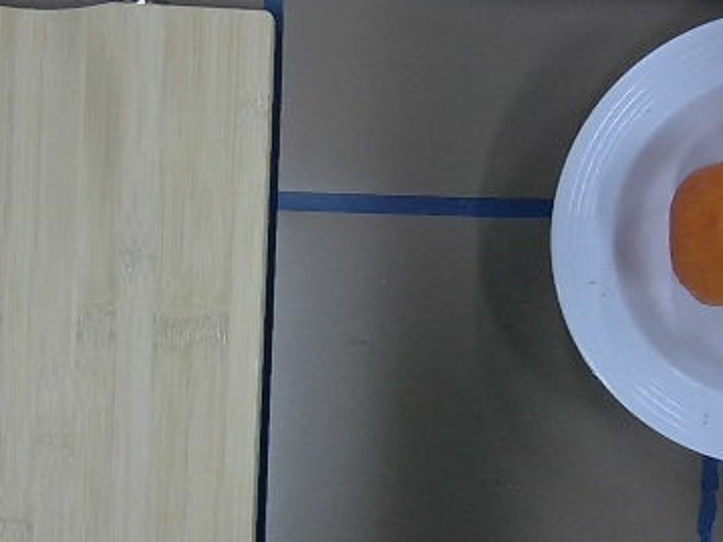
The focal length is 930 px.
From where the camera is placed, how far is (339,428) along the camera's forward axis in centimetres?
49.3

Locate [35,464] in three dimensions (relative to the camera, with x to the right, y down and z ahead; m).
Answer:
(-0.165, 0.098, 0.478)

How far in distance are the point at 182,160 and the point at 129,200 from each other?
3.3cm

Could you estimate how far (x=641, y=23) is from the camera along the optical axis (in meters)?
0.472

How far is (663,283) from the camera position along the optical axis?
46.9cm

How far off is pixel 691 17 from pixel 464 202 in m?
0.151

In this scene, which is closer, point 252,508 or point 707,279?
point 707,279

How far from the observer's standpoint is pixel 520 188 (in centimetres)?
48.1

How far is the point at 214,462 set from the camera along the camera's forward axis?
0.480 meters

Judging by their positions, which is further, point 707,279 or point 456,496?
point 456,496

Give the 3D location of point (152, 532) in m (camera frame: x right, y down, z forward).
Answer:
(-0.107, 0.134, 0.483)

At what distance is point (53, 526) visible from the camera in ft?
1.579

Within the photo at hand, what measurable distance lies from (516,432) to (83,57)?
11.49 inches

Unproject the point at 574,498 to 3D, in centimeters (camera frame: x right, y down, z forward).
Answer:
(11.4, 12.2, 49.7)

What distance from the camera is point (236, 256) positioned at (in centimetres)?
47.0

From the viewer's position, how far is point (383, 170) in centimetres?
48.0

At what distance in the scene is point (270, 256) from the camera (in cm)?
48.3

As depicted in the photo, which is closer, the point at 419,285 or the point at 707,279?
the point at 707,279

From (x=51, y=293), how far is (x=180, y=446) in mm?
101

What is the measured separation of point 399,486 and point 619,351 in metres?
0.136

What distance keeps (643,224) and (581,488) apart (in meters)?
0.146
